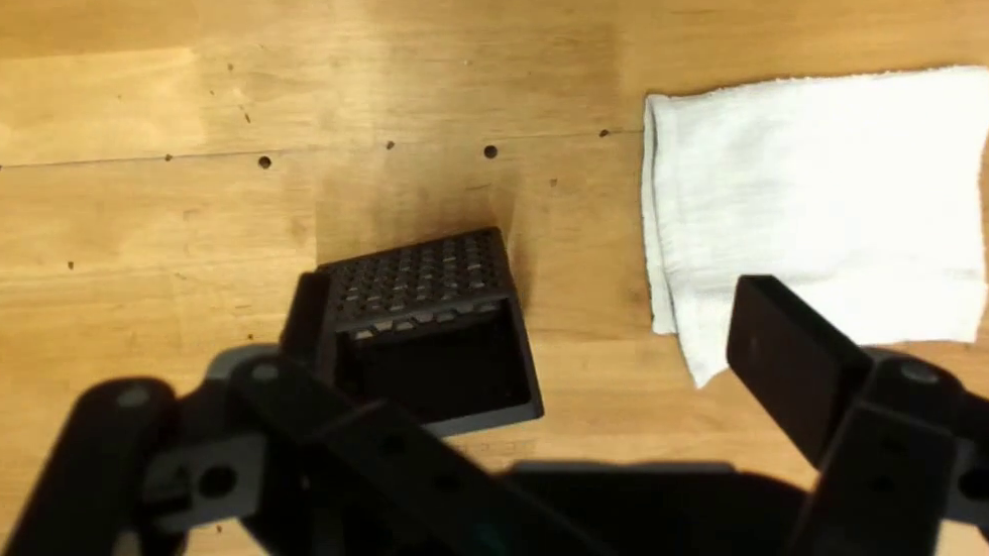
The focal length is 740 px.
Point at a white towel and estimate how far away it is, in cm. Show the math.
Position in the image: (811, 174)
Endpoints: (645, 242), (980, 209)
Size in the image = √((980 - 645)² + (242 - 209)²) = 337 px
True size ≈ 22.3 cm
Depth = focal length · true size / size in the image = 740 · 22.3 / 337 = 49.0 cm
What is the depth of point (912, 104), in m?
0.483
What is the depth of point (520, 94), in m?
0.505
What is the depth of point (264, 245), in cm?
54.2
